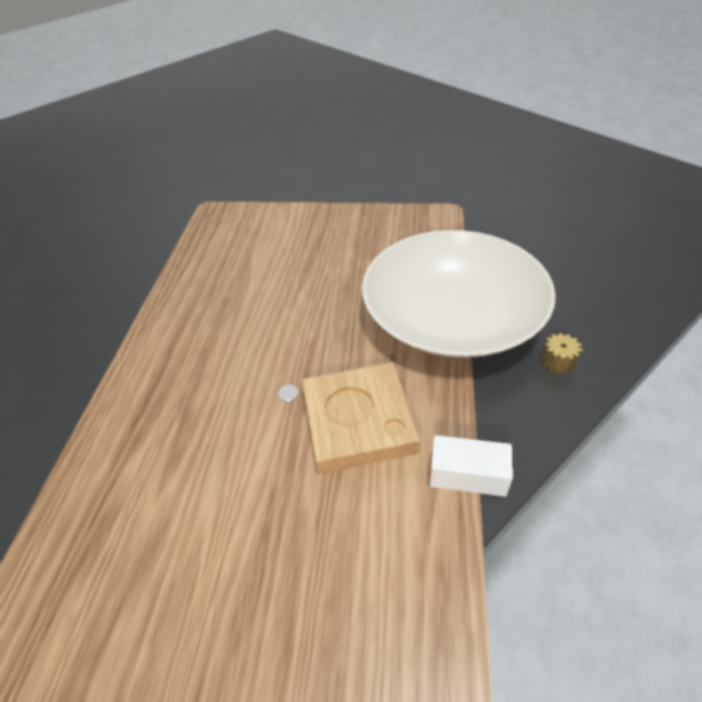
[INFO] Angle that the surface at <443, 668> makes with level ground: 0 deg
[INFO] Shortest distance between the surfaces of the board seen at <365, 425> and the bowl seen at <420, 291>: 2.0 centimetres
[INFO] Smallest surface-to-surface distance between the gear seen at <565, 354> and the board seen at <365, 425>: 13.5 centimetres
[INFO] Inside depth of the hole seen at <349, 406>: 0.5 centimetres
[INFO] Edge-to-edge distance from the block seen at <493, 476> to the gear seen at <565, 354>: 11.0 centimetres
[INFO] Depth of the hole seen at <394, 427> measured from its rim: 0.4 centimetres
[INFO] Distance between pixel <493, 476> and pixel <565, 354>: 14.8 centimetres
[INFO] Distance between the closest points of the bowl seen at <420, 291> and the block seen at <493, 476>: 7.7 centimetres
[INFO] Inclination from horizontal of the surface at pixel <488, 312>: 0 deg
